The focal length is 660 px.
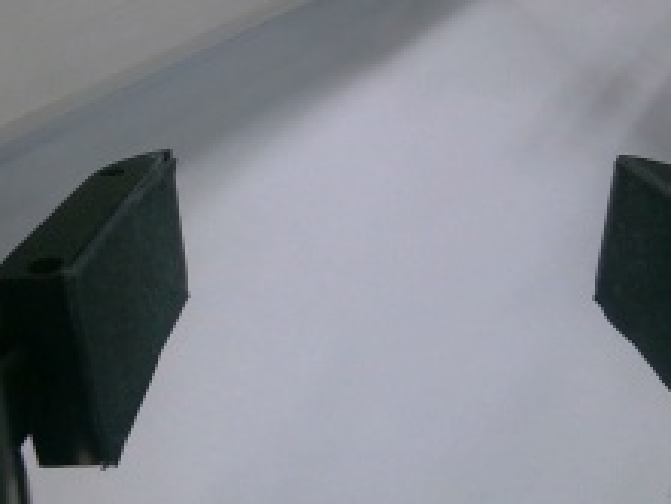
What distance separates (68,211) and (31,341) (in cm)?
2.0

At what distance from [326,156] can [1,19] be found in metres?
0.14

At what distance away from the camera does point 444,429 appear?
25.1 cm

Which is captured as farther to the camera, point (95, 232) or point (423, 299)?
point (423, 299)

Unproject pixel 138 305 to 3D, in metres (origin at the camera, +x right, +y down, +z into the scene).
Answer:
(-0.027, 0.007, 0.092)

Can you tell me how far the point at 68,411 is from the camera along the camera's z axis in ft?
0.26

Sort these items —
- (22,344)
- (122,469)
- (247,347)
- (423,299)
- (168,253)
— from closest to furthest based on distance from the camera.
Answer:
(22,344)
(168,253)
(122,469)
(247,347)
(423,299)

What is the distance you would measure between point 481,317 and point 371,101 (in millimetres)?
120

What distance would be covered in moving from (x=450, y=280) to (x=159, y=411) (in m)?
0.13

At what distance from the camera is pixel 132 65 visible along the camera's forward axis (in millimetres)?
267

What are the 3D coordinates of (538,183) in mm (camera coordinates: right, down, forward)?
(106, -36, 339)

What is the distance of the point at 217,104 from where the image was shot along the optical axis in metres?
0.29

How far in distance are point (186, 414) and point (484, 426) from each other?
113mm

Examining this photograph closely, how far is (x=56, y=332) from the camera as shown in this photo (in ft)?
0.25

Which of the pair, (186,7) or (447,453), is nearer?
(447,453)

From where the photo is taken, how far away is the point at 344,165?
0.979ft

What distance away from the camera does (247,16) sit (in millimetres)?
307

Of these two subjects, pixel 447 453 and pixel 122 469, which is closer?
pixel 122 469

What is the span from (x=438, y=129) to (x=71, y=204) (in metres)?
0.27

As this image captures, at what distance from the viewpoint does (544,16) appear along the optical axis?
422mm

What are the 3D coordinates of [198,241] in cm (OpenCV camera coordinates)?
(-5.2, -0.4, 25.4)

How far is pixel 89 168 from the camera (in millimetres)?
252

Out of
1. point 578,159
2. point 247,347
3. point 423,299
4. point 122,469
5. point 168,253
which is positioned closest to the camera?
point 168,253
